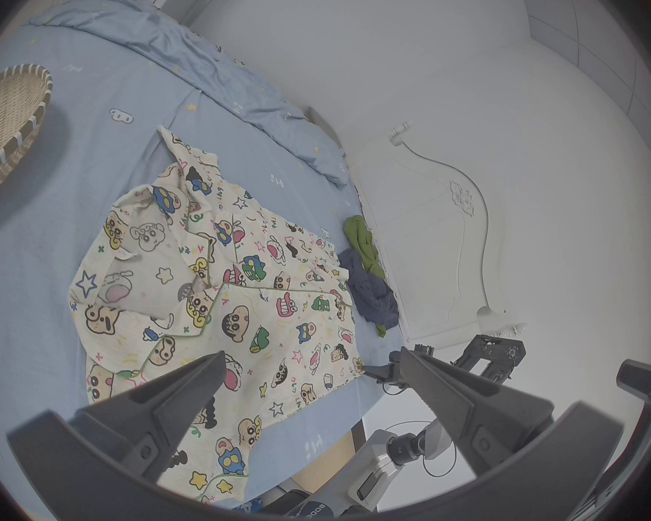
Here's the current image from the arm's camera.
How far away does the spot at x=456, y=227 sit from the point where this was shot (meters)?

0.865 m

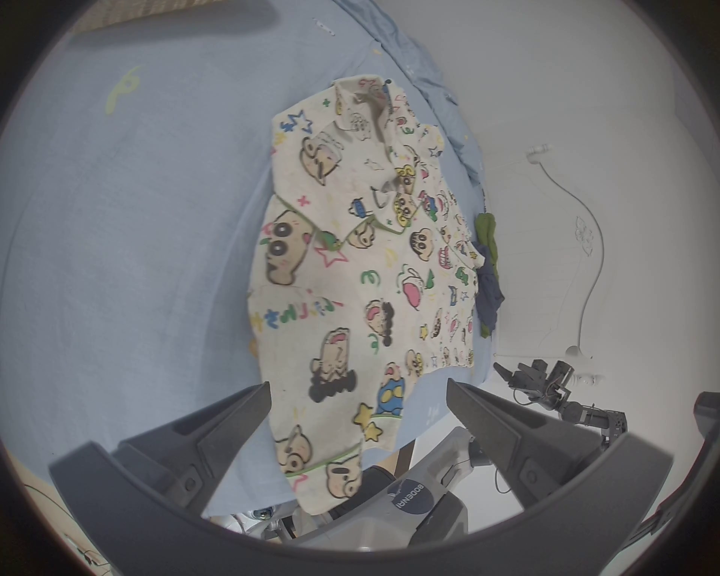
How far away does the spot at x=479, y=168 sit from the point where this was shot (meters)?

0.735 m

